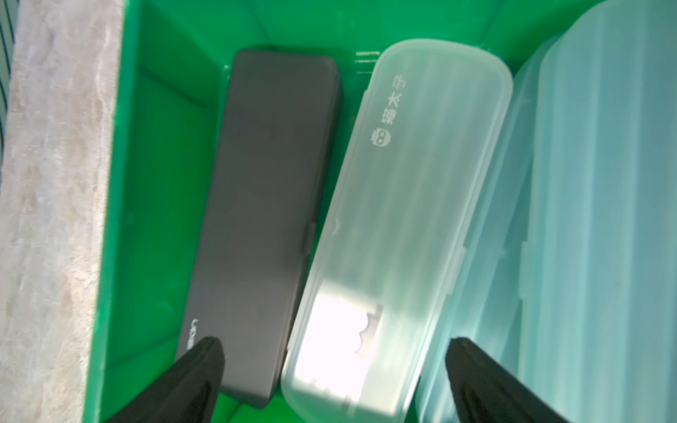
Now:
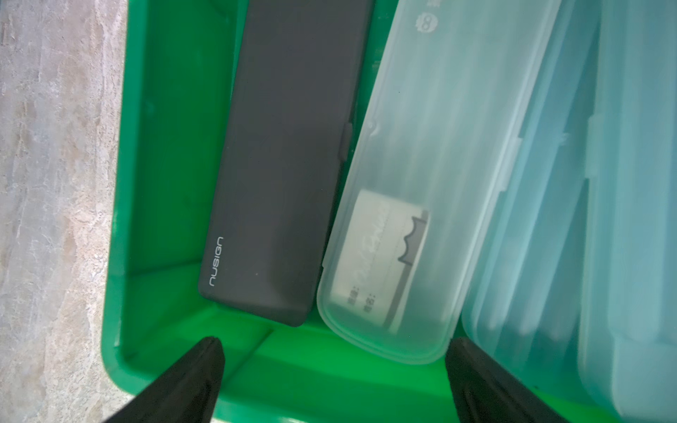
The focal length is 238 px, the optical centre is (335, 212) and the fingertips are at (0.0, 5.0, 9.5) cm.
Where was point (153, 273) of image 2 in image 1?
[128, 360]
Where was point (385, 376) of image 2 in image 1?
out of view
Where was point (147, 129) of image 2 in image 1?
[126, 234]
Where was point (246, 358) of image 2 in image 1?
out of view
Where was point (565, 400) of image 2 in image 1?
out of view
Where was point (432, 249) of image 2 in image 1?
[385, 343]
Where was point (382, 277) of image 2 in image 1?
[339, 367]
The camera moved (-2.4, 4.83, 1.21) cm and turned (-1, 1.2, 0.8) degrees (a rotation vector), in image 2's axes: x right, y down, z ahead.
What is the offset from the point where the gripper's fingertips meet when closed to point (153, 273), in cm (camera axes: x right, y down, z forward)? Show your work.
In image 1: (128, 360)
Lens distortion: small
Without the rotation = (128, 360) rotated by (1, -1.2, -0.8) degrees = (123, 360)
Shift in y = 360 − 273 = 87 px
Pixels from centre = 360 − 212 = 148 px
Depth = (focal length × move down − pixels from centre × move ahead) ÷ shift = (238 × 4.83 − 148 × 1.21) ÷ 87 = (1149.54 − 179.08) ÷ 87 = 970.46 ÷ 87 = 11.2 cm
Right of the camera ≈ -8.6 cm
Down from the camera ≈ 2.7 cm
From the fingertips = (right, down, depth) − fingertips = (-8.6, 2.7, 11.2) − (0.0, 5.0, 9.5) = (-8.6, -2.3, 1.7) cm
Would the fingertips close on that exact spot? no
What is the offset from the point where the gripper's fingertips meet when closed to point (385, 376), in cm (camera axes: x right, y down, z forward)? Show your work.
In image 1: out of view, so can't triangulate
Estimated depth ≈ 11.6 cm
Right of the camera ≈ 2.5 cm
Down from the camera ≈ 7.5 cm
From the fingertips = (right, down, depth) − fingertips = (2.5, 7.5, 11.6) − (0.0, 5.0, 9.5) = (2.5, 2.5, 2.1) cm
Would the fingertips close on that exact spot? no
